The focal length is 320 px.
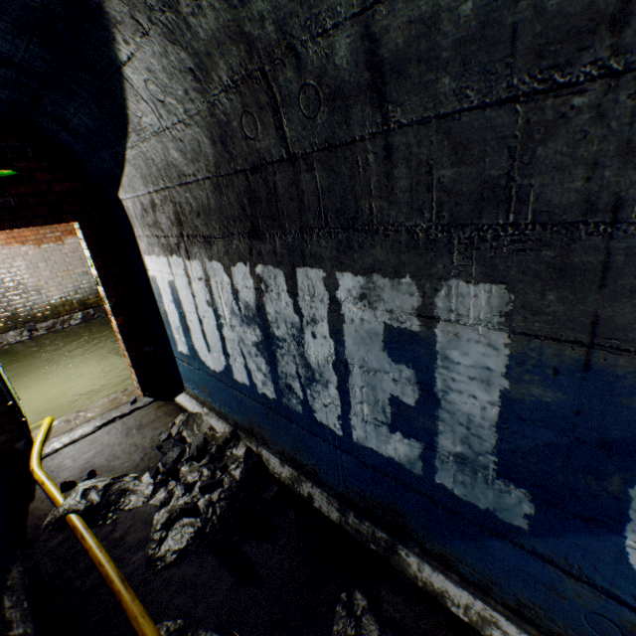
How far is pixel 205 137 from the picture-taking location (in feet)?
5.66

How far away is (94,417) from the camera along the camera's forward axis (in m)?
3.64

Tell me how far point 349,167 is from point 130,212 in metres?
2.53

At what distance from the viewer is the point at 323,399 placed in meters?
1.92

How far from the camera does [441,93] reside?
936 mm

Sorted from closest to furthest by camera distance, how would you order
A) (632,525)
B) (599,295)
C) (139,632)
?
1. (599,295)
2. (632,525)
3. (139,632)

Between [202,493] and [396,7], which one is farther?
[202,493]

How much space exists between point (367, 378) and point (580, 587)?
1116 millimetres

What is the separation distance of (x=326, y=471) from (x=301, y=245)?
5.06ft

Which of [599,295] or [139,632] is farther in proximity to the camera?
[139,632]

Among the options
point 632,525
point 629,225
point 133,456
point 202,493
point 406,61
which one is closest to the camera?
point 629,225

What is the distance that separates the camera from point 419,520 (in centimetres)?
171

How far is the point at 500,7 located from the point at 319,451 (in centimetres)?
221

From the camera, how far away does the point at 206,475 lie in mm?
2623

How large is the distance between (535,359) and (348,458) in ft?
4.21

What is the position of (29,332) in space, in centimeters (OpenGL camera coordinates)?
(-604, -30, -665)

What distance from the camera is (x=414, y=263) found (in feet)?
3.98

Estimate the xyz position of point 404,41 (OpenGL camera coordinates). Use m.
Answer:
(0.25, 0.81, -0.93)

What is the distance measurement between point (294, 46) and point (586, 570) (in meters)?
2.17

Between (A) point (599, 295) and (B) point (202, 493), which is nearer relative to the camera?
(A) point (599, 295)

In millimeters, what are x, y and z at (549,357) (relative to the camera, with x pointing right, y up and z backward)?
(735, -125, -1012)

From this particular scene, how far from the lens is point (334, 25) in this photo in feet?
3.29

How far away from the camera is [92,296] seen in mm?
7453
